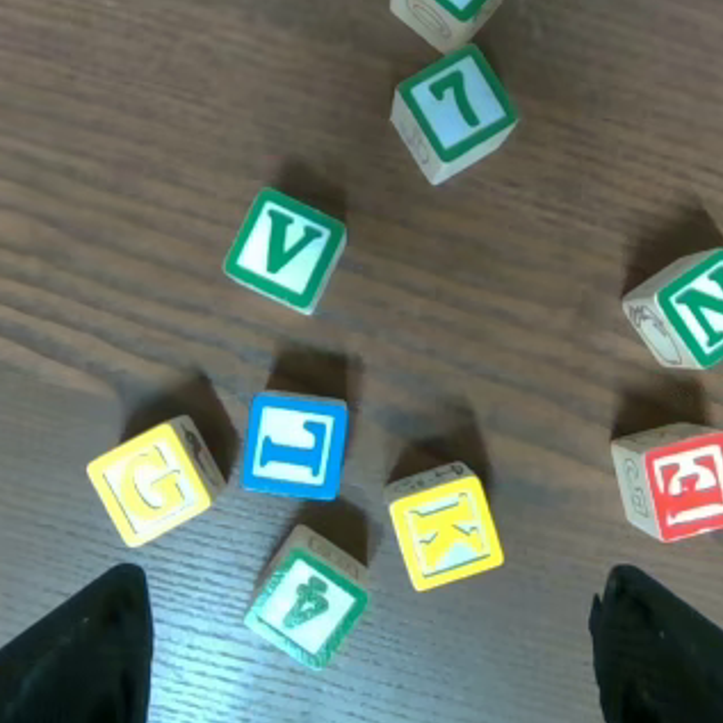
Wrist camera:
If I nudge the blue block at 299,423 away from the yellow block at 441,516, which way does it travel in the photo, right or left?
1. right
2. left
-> 2
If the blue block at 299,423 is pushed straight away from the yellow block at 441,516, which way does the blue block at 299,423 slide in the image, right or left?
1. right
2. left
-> 2
